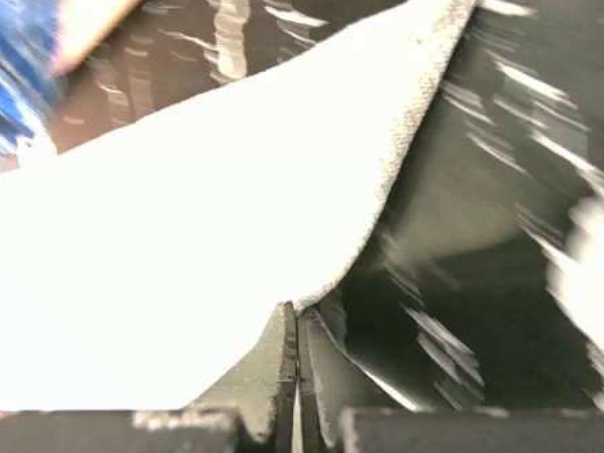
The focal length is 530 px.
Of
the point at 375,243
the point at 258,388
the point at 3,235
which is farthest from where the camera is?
the point at 3,235

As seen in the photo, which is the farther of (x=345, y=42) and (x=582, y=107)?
(x=345, y=42)

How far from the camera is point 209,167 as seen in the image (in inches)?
6.28

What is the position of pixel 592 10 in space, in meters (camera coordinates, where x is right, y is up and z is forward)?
(0.053, 0.039, 0.097)

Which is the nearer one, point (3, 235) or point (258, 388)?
point (258, 388)

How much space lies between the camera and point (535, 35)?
0.10m

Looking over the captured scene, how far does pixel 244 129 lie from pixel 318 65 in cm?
2.8

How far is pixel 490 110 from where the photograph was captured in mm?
111

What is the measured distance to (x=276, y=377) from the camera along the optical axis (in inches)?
3.71

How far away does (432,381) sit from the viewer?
0.13m

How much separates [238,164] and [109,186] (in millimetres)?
66

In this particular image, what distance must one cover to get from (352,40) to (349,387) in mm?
81

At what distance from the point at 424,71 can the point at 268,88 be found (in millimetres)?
46

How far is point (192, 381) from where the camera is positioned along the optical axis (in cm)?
19.1

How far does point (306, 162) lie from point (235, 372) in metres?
0.06

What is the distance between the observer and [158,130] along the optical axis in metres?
0.18

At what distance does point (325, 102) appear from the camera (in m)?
0.13

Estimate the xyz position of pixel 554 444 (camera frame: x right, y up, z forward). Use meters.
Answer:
(0.016, -0.013, 0.032)

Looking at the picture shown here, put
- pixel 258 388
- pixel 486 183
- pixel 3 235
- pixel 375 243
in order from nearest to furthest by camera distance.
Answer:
1. pixel 258 388
2. pixel 486 183
3. pixel 375 243
4. pixel 3 235

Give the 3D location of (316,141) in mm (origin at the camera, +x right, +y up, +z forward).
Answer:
(4, 21, 133)

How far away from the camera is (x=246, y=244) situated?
15.4 cm

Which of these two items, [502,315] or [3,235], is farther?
[3,235]

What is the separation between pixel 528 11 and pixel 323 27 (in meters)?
0.05
